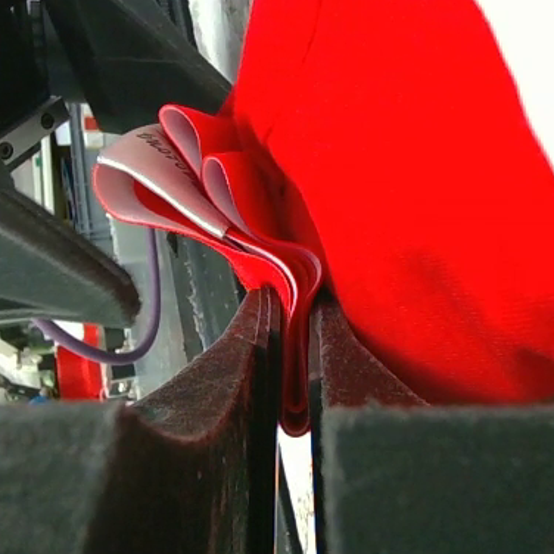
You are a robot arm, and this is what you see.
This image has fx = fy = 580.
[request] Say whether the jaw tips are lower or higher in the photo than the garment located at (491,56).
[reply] lower
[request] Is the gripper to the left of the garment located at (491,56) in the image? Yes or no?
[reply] yes
